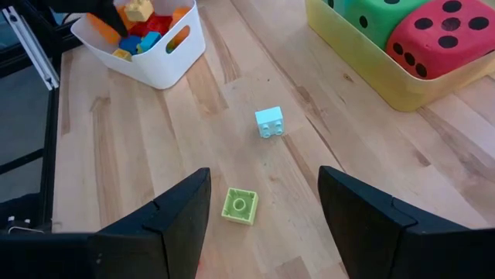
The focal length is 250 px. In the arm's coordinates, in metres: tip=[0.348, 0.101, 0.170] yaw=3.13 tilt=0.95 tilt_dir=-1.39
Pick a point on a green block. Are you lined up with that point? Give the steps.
Green block: pixel (238, 204)
Where the gripper would land, going straight down: (299, 248)
Offset right in the picture ≈ -0.060 m
Offset up in the picture ≈ 0.043 m
Picture right, in the arm's axes = (cos(yaw), sin(yaw)) = (cos(3.13), sin(3.13)) = (-1.000, 0.012)
Picture up, in the arm's axes = (-sin(yaw), cos(yaw)) = (-0.012, -1.000)
Move = offset right × picture right + offset up × picture up = -0.060 × (-1.000, 0.012) + 0.043 × (-0.012, -1.000) = (0.059, -0.044) m
New position = tip + move = (0.348, 0.101) + (0.059, -0.044) = (0.407, 0.057) m
Distance to move = √(0.059² + (-0.044)²) = 0.074 m
Lined up (within 0.02 m)? 0.074 ≥ 0.02, so no
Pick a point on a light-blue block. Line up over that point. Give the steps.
Light-blue block: pixel (270, 122)
Where the gripper would land, going straight down: (299, 248)
Offset right in the picture ≈ -0.019 m
Offset up in the picture ≈ 0.139 m
Picture right, in the arm's axes = (cos(yaw), sin(yaw)) = (cos(3.13), sin(3.13)) = (-1.000, 0.012)
Picture up, in the arm's axes = (-sin(yaw), cos(yaw)) = (-0.012, -1.000)
Move = offset right × picture right + offset up × picture up = -0.019 × (-1.000, 0.012) + 0.139 × (-0.012, -1.000) = (0.017, -0.139) m
New position = tip + move = (0.348, 0.101) + (0.017, -0.139) = (0.365, -0.038) m
Distance to move = √(0.017² + (-0.139)²) = 0.140 m
Lined up to begin with (within 0.02 m)? 0.140 ≥ 0.02, so no
